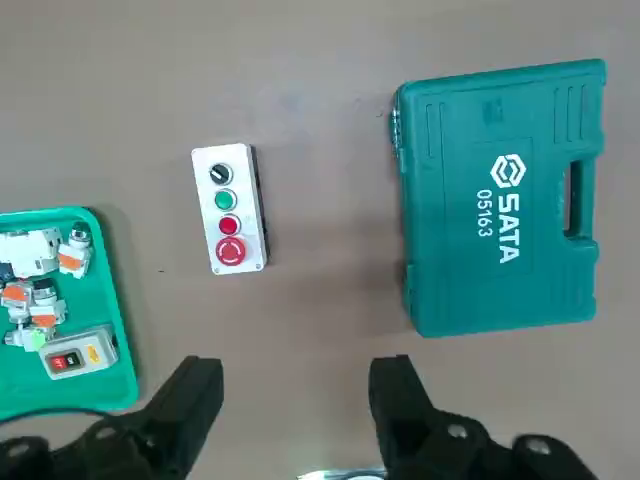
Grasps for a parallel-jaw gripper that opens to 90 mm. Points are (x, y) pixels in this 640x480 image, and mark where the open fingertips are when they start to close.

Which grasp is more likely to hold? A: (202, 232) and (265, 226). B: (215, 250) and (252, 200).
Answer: A

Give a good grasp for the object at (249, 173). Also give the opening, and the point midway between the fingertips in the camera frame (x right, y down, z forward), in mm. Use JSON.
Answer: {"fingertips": [[201, 226], [265, 225]], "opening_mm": 87, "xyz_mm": [-120, -24, 521]}

